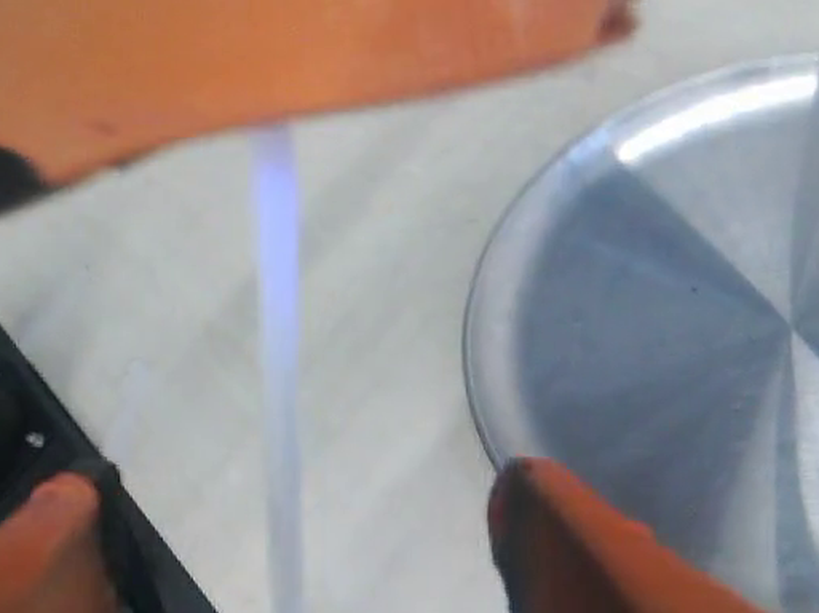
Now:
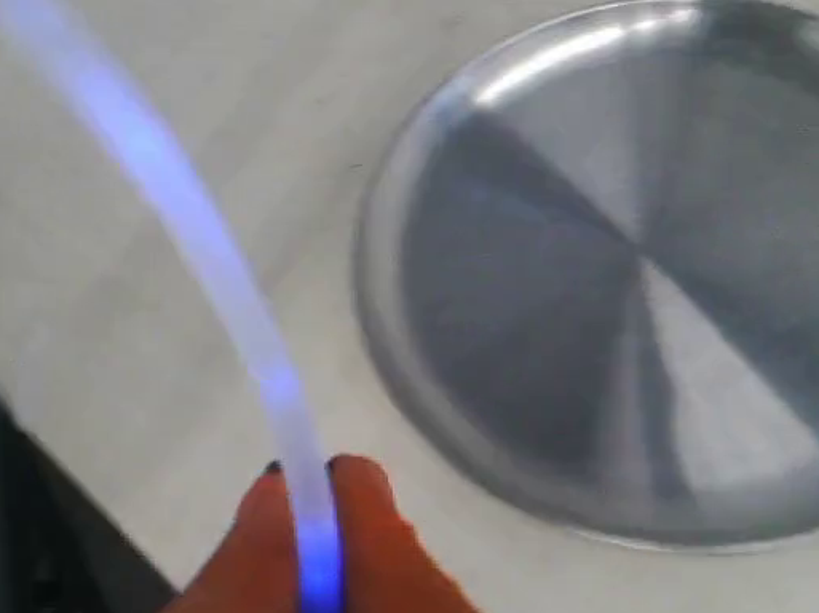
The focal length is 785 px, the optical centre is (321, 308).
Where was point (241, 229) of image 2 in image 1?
[342, 279]
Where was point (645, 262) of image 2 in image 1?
[794, 341]
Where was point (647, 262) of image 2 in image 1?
[796, 341]
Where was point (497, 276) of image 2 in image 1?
[618, 345]
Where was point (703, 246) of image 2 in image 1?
out of view
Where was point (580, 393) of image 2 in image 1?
[713, 482]
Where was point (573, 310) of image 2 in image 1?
[706, 388]
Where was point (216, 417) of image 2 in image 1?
[311, 476]
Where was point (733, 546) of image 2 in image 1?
out of view
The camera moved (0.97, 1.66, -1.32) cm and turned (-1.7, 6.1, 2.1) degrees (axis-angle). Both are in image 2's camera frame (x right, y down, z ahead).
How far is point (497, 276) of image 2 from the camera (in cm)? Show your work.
Same point in image 1: (618, 345)
Lens distortion: small
Corrected for the turn = (618, 345) rotated by (1.7, -6.1, -2.1) degrees = (526, 312)
Parallax in y = 312 - 276 = 36 px
Pixels from centre = 312 - 308 = 4 px
Depth = (focal length * move down - pixels from centre * move ahead) / parallax = (785 * 1.66 - 4 * (-1.32)) / 36 = (1303.1 - (-5.28)) / 36 = 1308.38 / 36 = 36.3 cm
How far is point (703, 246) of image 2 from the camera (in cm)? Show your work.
Same point in image 1: out of view, so can't triangulate
Estimated depth ≈ 34.1 cm
